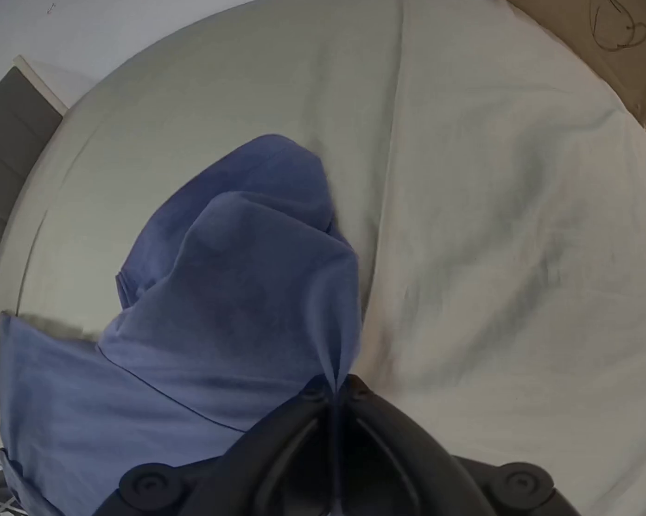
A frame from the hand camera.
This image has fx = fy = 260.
Q: Estimate depth: the surface at (332,135). Measure in inches.
A: 7.0
Q: Estimate depth: the surface at (541,414). Measure in inches.
A: 3.5
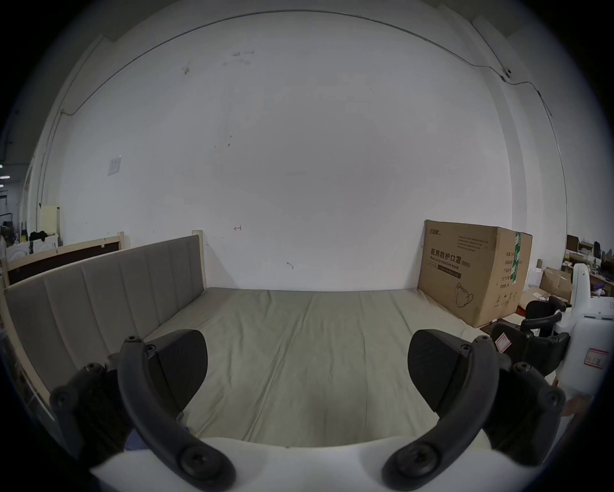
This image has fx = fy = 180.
Q: Estimate depth: the surface at (178,126). Measure in inches.
A: 36.9
Q: Estimate depth: the surface at (263,282). Measure in inches.
A: 45.0
